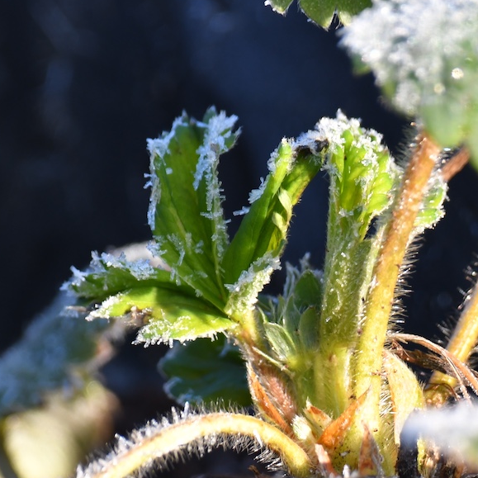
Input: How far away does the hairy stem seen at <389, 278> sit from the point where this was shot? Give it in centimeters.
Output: 19.2 cm or so.
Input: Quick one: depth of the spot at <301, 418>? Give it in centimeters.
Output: Maybe 19.7 cm.
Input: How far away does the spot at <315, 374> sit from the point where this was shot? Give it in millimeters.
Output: It's 200 mm away.
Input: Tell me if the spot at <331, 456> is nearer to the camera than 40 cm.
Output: Yes.
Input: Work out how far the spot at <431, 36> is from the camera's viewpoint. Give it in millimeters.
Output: Depth: 164 mm.
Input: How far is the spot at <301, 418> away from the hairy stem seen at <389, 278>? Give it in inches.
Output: ~0.9 in
